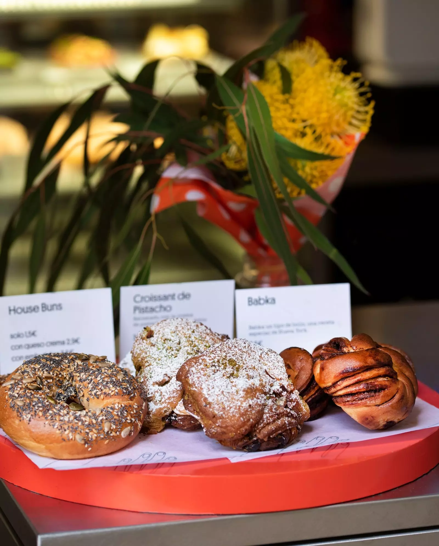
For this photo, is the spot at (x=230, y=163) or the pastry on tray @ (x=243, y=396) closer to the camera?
The pastry on tray @ (x=243, y=396).
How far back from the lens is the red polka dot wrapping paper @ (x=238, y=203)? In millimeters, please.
1076 mm.
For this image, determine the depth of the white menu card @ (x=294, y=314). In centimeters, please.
101.4 cm.
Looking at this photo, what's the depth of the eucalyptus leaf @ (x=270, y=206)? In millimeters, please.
991 mm.
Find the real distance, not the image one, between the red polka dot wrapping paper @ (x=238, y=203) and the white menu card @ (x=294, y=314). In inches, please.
5.4 in.
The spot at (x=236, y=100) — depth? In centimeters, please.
103.0 cm.
